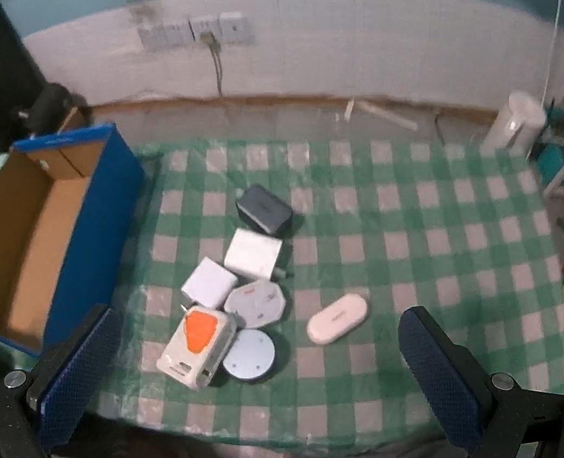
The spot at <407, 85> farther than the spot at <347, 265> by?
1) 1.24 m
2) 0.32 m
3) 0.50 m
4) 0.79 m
3

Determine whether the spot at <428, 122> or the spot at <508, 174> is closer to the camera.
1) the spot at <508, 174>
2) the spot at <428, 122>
1

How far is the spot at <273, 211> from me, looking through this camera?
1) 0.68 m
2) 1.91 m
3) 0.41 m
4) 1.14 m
3

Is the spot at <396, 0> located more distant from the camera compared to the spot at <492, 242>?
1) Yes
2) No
1

